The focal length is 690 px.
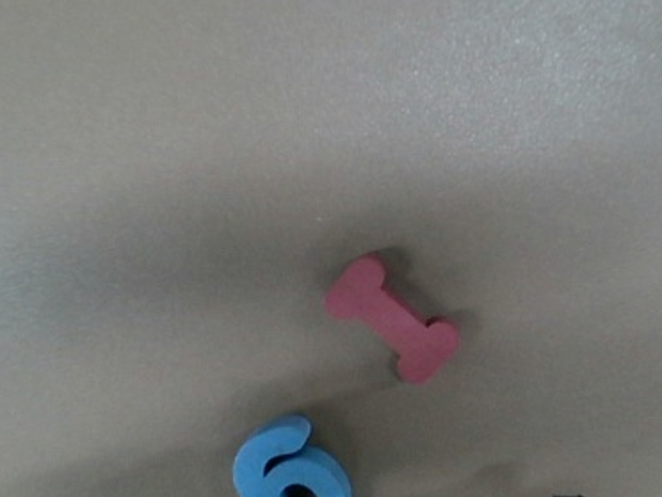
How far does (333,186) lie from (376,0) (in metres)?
0.044

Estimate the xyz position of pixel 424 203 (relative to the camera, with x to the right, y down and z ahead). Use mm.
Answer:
(23, -11, 165)

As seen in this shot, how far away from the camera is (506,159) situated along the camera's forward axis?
0.160 meters

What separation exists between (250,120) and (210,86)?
12 millimetres

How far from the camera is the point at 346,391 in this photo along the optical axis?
174mm

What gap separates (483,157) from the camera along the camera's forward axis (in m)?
0.161

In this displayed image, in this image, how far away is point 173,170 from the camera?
17.2cm

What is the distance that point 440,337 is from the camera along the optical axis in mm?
161

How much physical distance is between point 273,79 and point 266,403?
0.080m

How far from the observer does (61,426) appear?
18.5 cm

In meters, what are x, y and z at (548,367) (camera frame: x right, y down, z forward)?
(0.054, 0.030, 0.166)

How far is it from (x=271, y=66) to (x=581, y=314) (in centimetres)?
9.5

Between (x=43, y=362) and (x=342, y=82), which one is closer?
(x=342, y=82)

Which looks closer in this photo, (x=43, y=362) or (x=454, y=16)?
(x=454, y=16)

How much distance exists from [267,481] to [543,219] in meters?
0.093

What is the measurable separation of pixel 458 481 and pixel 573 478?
2.9 centimetres

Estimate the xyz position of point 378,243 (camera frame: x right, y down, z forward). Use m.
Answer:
(0.012, -0.001, 0.167)

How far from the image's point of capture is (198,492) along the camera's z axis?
0.600 feet

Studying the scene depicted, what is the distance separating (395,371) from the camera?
0.562 ft

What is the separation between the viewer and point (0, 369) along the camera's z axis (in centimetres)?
18.5
